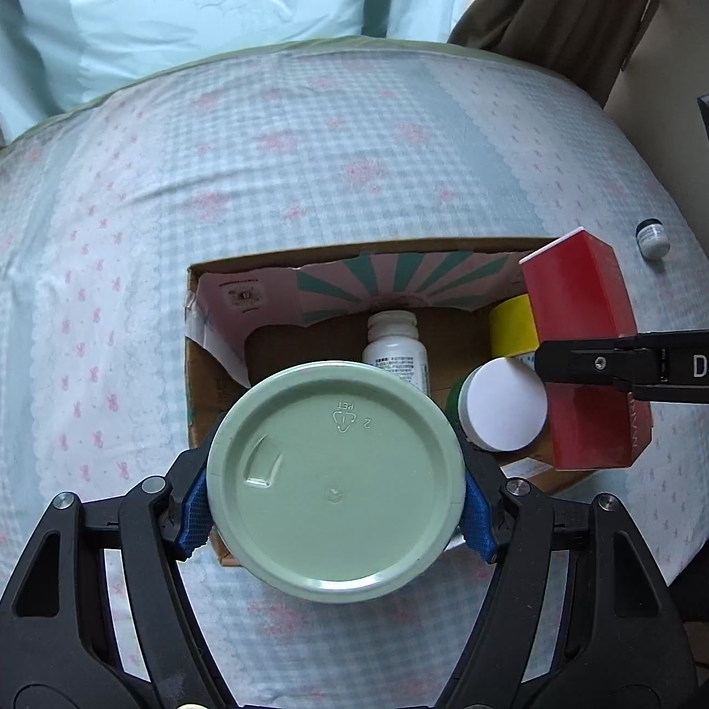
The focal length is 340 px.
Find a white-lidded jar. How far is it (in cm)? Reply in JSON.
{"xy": [396, 350], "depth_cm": 23.4}
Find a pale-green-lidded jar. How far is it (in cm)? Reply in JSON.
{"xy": [336, 468], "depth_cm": 8.1}
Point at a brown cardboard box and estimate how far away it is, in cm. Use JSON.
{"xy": [454, 336], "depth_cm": 28.3}
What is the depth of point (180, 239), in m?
0.305
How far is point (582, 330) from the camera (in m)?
0.120
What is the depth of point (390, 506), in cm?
7.8
